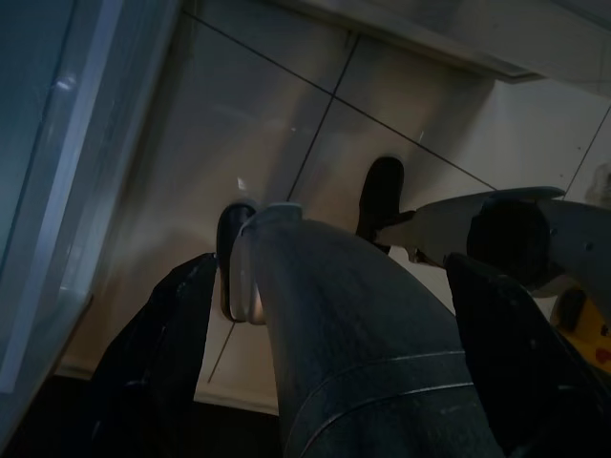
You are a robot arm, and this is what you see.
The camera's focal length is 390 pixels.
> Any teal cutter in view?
no
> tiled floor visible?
yes
